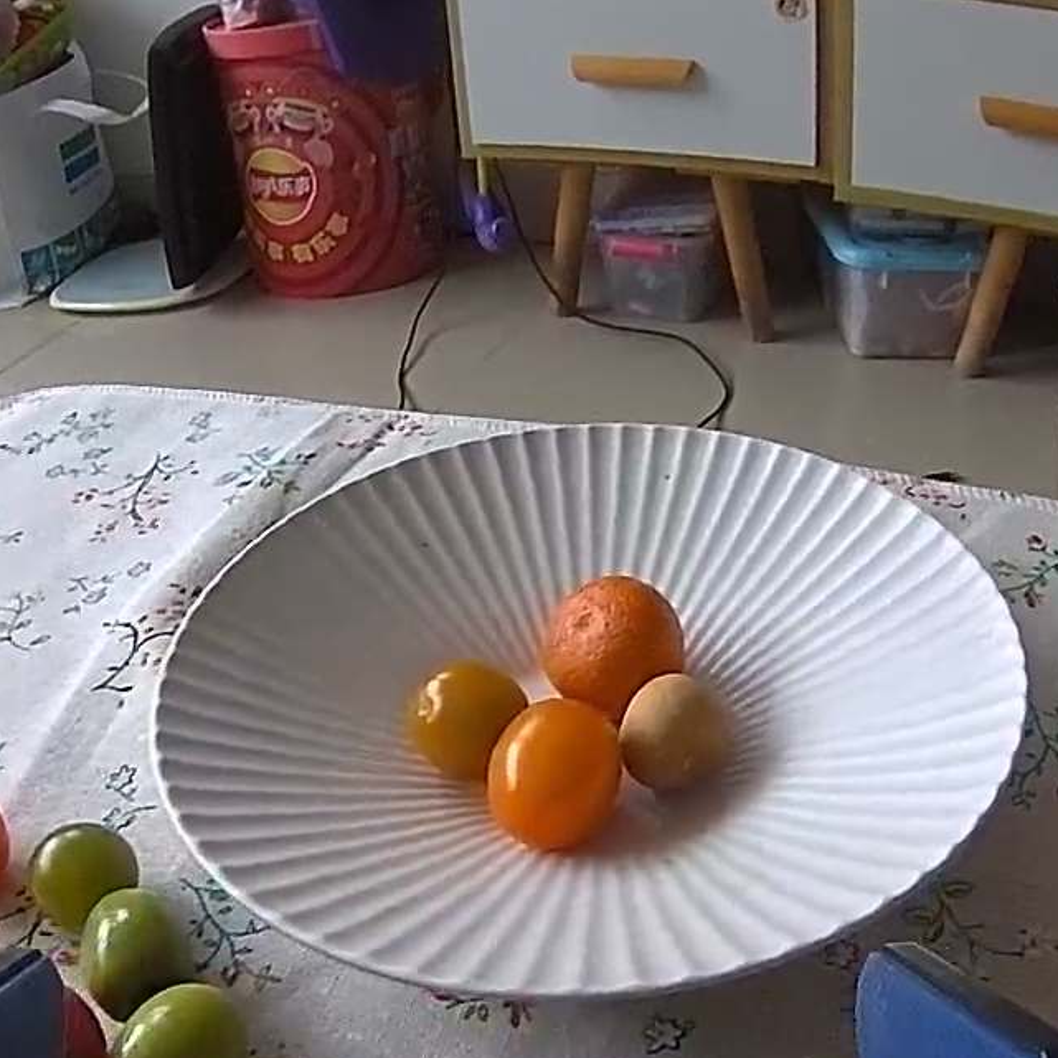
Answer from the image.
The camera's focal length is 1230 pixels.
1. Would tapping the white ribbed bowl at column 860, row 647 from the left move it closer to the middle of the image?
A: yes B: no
B: no
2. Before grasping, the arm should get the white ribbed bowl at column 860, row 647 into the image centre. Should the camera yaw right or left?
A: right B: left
A: right
